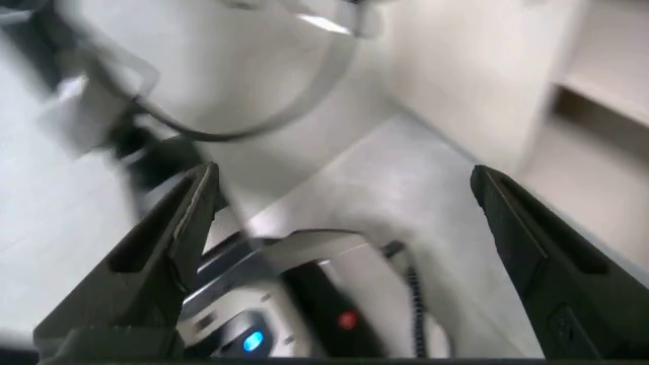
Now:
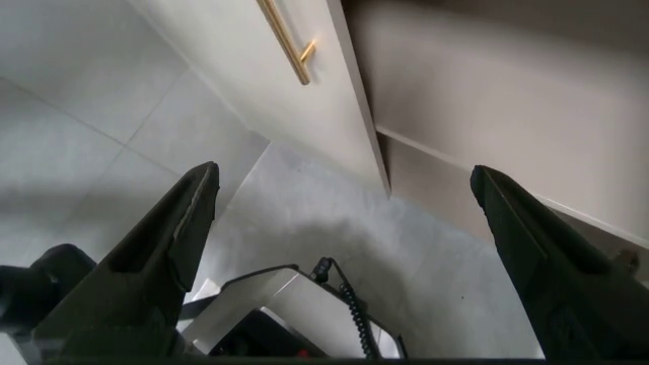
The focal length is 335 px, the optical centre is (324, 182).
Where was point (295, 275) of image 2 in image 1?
[363, 244]
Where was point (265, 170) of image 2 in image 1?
[357, 151]
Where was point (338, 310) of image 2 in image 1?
[394, 287]
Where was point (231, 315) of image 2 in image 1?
[289, 257]
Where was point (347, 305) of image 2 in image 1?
[407, 289]
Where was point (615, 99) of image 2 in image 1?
out of view
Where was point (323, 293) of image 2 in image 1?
[386, 268]
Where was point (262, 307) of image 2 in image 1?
[322, 261]
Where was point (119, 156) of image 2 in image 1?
[262, 71]
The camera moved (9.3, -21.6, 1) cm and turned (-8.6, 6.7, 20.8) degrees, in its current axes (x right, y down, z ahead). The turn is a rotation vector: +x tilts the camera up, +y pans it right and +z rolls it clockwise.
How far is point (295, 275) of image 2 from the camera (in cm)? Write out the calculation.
In image 1: (363, 244)
Lens distortion: small
With the camera's turn undone = (363, 244) rotated by (8.6, -6.7, -20.8) degrees = (334, 183)
Parallax in y = 183 - 275 = -92 px
Pixels from centre = 183 - 182 = 1 px
Depth = (focal length * move down - pixels from centre * move ahead) / parallax = (335 * (-21.6) - 1 * 1) / (-92) = (-7236 - 1) / (-92) = -7237 / (-92) = 78.7 cm
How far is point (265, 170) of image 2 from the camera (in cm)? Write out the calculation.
In image 1: (357, 151)
Lens distortion: small
With the camera's turn undone = (357, 151) rotated by (8.6, -6.7, -20.8) degrees = (296, 97)
Parallax in y = 97 - 170 = -73 px
Pixels from centre = 97 - 182 = -85 px
Depth = (focal length * move down - pixels from centre * move ahead) / parallax = (335 * (-21.6) - (-85) * 1) / (-73) = (-7236 - (-85)) / (-73) = -7151 / (-73) = 98.0 cm
